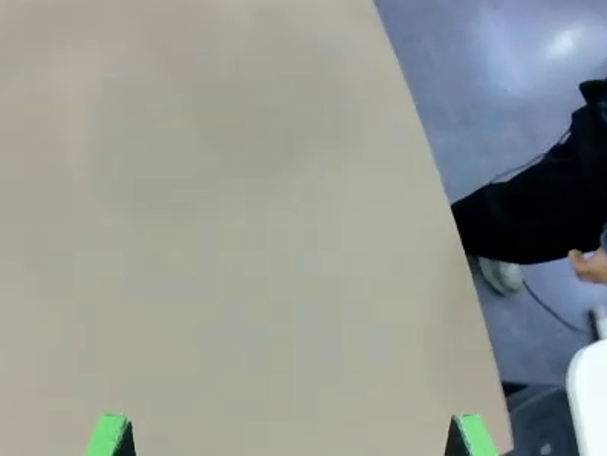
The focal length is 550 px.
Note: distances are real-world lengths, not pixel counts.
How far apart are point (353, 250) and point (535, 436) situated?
86.2cm

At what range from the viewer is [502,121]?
198.8cm

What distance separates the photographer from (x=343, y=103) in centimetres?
66.3

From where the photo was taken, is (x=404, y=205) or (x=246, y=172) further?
(x=404, y=205)

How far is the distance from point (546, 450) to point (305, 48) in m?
1.053

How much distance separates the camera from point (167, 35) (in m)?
0.615

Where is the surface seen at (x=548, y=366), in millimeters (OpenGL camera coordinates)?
(853, -458, -1754)

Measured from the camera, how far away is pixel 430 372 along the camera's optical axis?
1.946 ft

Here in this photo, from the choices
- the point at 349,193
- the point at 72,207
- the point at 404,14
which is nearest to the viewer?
the point at 72,207

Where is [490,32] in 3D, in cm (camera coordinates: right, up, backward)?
(77.6, 82.2, -213.8)

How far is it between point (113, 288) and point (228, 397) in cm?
15.3

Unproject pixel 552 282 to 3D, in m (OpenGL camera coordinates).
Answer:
(0.892, -0.176, -1.844)

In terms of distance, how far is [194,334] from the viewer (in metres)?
0.521

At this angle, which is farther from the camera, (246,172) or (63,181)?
(246,172)

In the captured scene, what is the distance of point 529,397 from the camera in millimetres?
1188

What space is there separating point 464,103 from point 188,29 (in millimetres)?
1522

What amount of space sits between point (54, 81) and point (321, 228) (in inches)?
13.27

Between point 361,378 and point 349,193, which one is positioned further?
point 349,193

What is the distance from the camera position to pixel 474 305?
0.639 m

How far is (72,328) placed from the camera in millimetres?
485

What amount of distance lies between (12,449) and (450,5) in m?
2.199

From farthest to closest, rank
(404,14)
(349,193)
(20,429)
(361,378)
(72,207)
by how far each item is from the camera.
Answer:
1. (404,14)
2. (349,193)
3. (361,378)
4. (72,207)
5. (20,429)

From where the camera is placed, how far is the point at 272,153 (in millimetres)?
610
